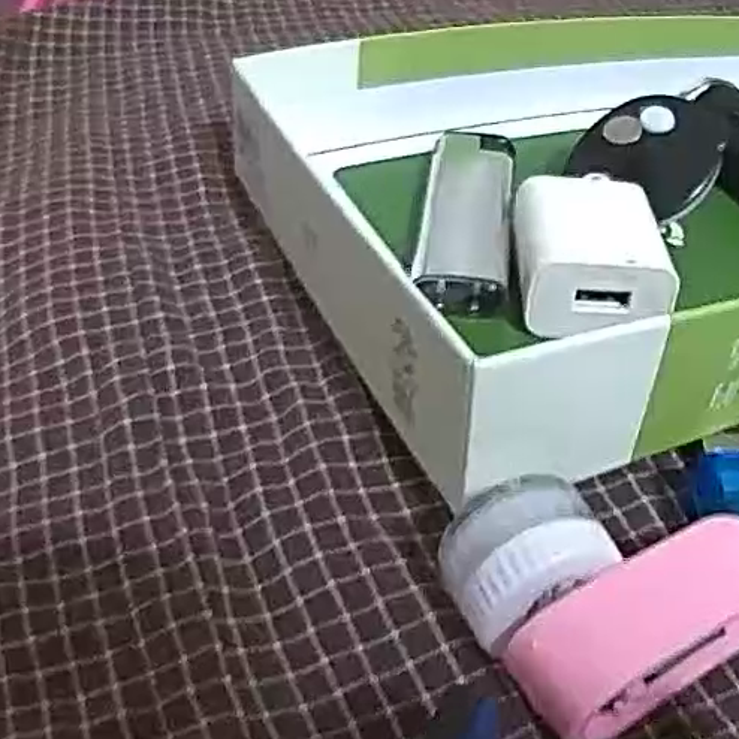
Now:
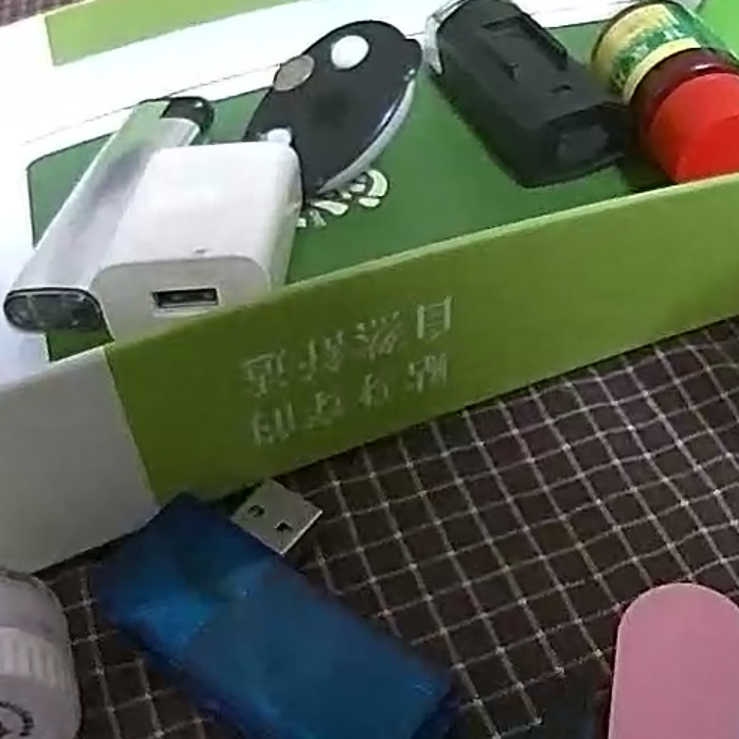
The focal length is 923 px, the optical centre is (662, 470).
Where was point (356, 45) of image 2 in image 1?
[663, 115]
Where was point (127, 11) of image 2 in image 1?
[431, 50]
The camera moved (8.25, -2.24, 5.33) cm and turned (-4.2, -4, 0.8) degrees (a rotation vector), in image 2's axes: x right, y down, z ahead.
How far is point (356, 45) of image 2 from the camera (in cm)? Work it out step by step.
Match in image 1: (663, 115)
Lens distortion: too large to triangulate
Estimated depth ≈ 18.0 cm
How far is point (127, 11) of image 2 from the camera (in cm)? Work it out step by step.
Match in image 1: (431, 50)
Lens distortion: too large to triangulate
Estimated depth ≈ 18.3 cm
